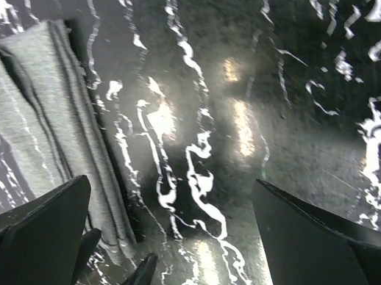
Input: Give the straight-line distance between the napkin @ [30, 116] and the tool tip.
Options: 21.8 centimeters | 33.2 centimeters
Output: 21.8 centimeters
